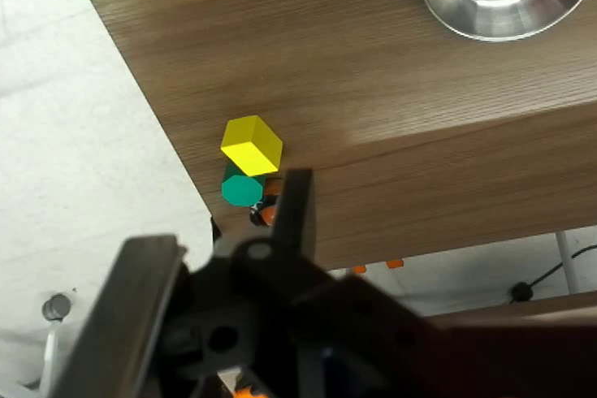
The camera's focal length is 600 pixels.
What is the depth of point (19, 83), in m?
1.271
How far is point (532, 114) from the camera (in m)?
0.534
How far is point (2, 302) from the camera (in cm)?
178.6
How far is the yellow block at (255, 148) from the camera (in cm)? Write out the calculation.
Actual span ≈ 6.2 cm
Edges: (229, 121), (276, 170)
Apparent span = √((276 - 229)² + (170 - 121)²) = 68 px
Distance from the camera = focal length × actual span / apparent span = 600 × 6.2 / 68 = 54.7 cm
